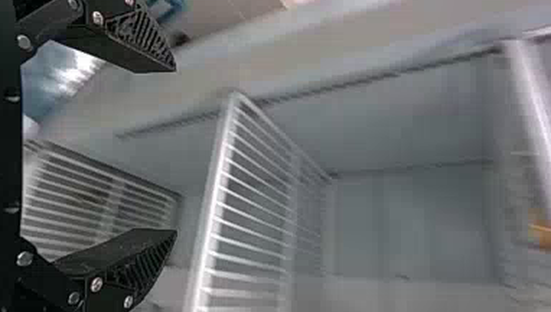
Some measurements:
Input: distance from camera to pixel (x=377, y=161)? Roughly is fine. Tell me briefly.
Output: Around 0.55 m.
Input: distance from camera to pixel (x=429, y=265)? Roughly is fine. Tell me briefly.
Output: Around 0.52 m.
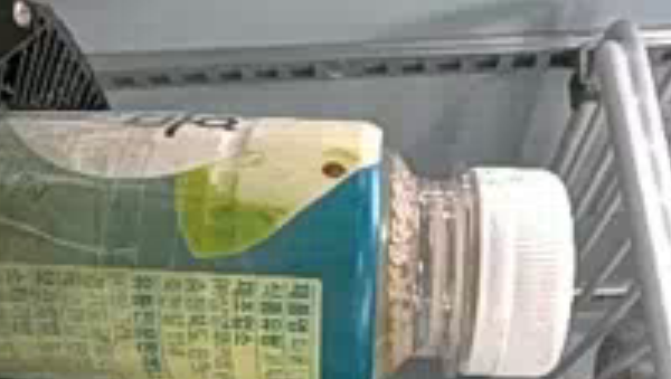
Input: distance from camera to pixel (x=528, y=233)? Roughly is fine. Tell me briefly.
Output: Around 0.13 m.
Input: distance from camera to pixel (x=545, y=75)? Roughly is fine. Tell me briefly.
Output: Around 0.29 m.
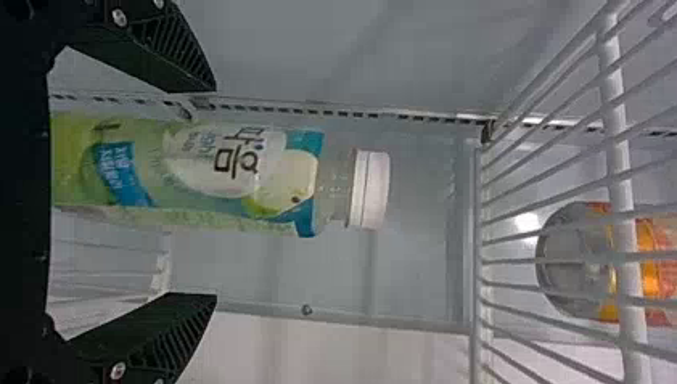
Input: distance from camera to pixel (x=190, y=58)? Roughly is fine. Tell me briefly.
Output: Around 0.15 m.
Input: distance from camera to pixel (x=279, y=187)? Roughly is fine. Tell me briefly.
Output: Around 0.16 m.
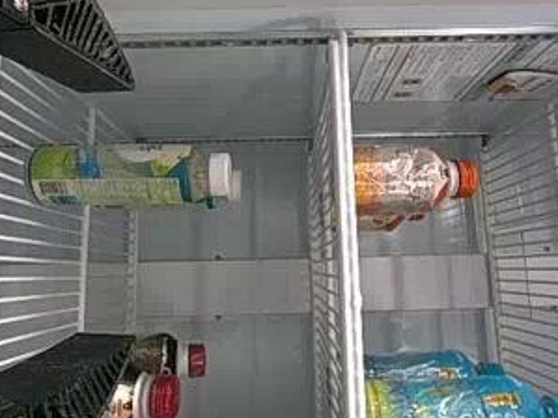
Input: distance from camera to pixel (x=176, y=19)? Roughly is fine. Tell me briefly.
Output: Around 0.34 m.
Input: distance from camera to pixel (x=381, y=86)? Roughly is fine. Tell me briefly.
Output: Around 0.47 m.
